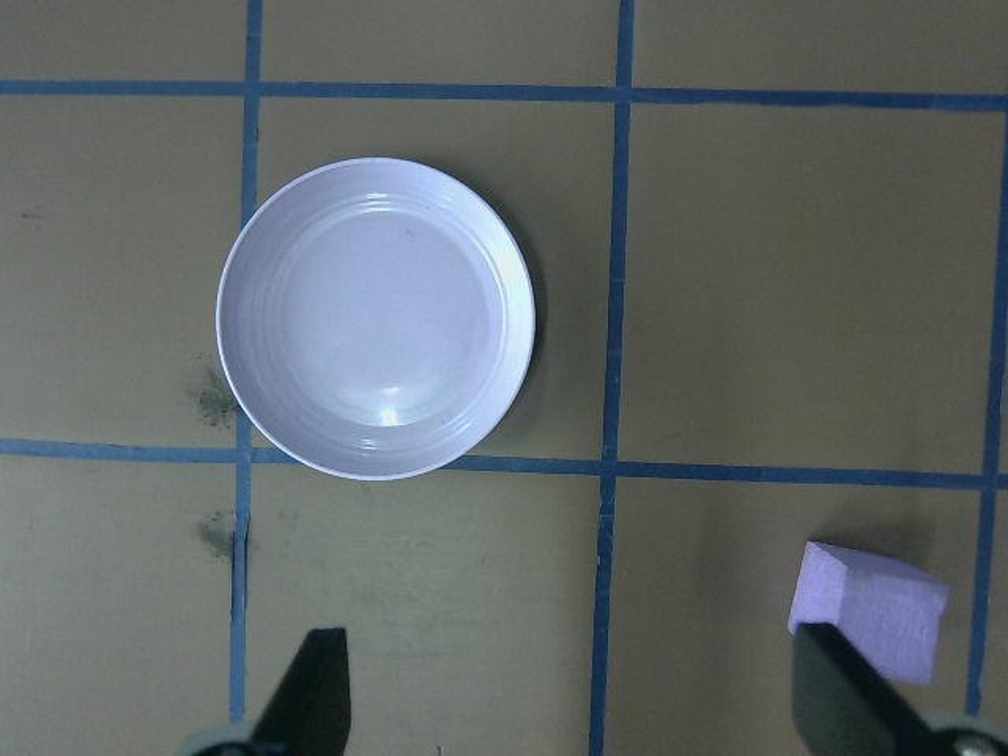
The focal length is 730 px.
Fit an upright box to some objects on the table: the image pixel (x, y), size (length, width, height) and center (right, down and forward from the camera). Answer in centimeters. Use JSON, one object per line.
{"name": "white plate", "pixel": [375, 315], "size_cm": [19.1, 18.8, 2.6], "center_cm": [-7.8, -3.6, 45.7]}

